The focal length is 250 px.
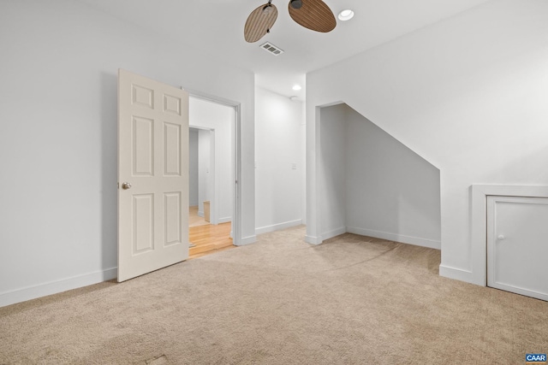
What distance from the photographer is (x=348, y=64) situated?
133 inches

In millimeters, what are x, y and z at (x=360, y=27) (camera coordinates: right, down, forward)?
(937, -1688, 2707)

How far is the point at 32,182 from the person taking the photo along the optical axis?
2.14 meters

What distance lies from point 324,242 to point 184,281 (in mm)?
2198

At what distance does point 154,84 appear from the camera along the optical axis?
2713 mm

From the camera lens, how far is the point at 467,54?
2.43 m

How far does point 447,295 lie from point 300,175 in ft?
11.4

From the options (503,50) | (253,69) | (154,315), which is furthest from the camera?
(253,69)

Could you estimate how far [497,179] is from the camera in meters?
2.30

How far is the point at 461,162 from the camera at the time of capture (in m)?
2.50

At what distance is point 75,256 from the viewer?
236 cm

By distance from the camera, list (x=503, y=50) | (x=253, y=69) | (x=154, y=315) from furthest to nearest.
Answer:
(x=253, y=69), (x=503, y=50), (x=154, y=315)

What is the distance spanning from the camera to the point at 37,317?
6.08 feet

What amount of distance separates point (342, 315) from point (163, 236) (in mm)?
2056

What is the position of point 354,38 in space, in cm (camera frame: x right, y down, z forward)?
(95, -169, 291)

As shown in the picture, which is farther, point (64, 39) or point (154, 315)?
point (64, 39)

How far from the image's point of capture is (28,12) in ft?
6.93

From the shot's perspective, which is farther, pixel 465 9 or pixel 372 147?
pixel 372 147

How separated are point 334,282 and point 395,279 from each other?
2.10 feet

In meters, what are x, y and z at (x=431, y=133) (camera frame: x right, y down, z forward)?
(1.69, -0.52, 2.67)

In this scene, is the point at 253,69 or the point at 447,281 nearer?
the point at 447,281

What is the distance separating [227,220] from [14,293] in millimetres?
3788

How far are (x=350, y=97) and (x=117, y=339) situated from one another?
11.4 feet
